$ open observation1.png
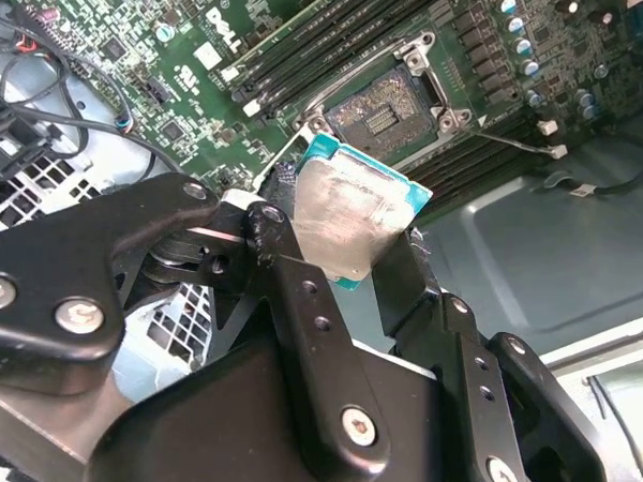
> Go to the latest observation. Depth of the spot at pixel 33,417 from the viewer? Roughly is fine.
The spot at pixel 33,417 sits about 54 mm away.
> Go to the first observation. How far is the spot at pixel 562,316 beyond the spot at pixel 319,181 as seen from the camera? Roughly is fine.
Roughly 77 mm farther from the camera.
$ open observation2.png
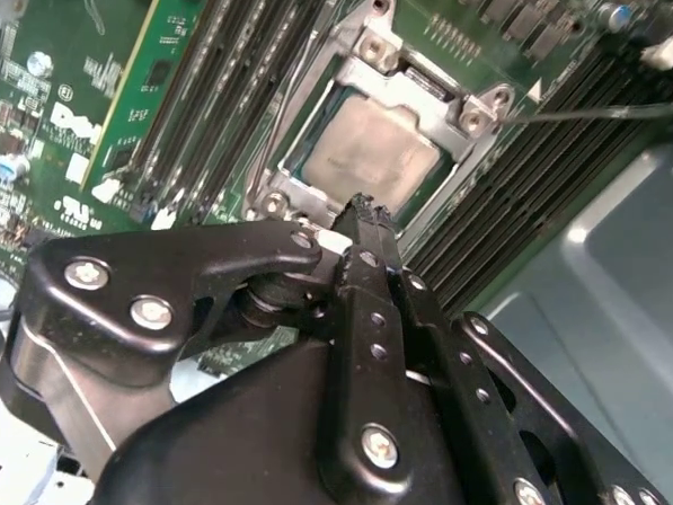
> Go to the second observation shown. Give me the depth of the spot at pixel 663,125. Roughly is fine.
That's 174 mm.
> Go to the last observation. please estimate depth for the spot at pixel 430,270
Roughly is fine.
205 mm or so.
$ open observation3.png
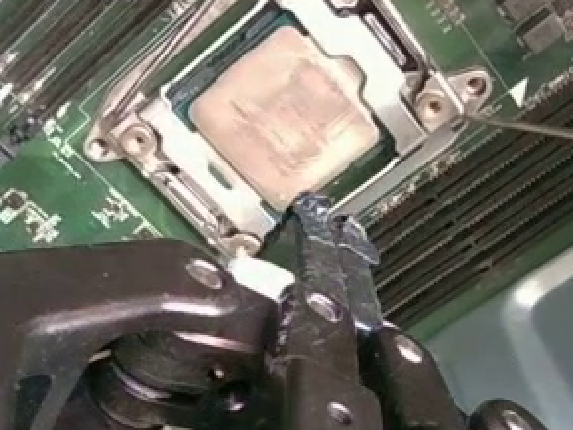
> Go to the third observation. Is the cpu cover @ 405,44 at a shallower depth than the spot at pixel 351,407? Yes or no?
No.
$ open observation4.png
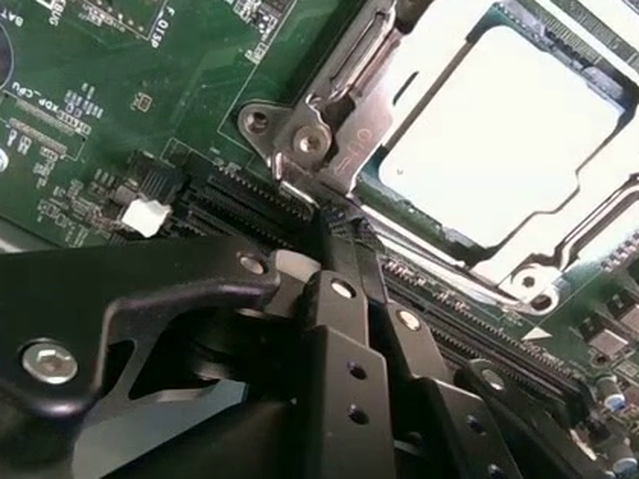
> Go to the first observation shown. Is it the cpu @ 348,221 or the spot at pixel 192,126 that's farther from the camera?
The spot at pixel 192,126 sits farther back.
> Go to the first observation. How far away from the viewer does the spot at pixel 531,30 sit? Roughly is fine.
It's roughly 251 mm from the lens.
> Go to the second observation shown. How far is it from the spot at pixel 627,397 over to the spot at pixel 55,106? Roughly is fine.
Approximately 225 mm.
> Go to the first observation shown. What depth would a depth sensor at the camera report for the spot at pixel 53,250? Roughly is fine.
Close to 67 mm.
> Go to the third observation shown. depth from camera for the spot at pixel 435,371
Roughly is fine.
Its depth is about 125 mm.
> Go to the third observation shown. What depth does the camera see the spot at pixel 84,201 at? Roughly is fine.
Estimated at 240 mm.
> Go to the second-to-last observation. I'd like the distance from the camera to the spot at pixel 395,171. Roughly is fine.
The depth is 236 mm.
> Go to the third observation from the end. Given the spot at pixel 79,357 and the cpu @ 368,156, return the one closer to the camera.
That's the spot at pixel 79,357.
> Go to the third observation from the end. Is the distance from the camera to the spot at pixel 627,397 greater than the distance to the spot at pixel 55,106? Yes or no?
No.
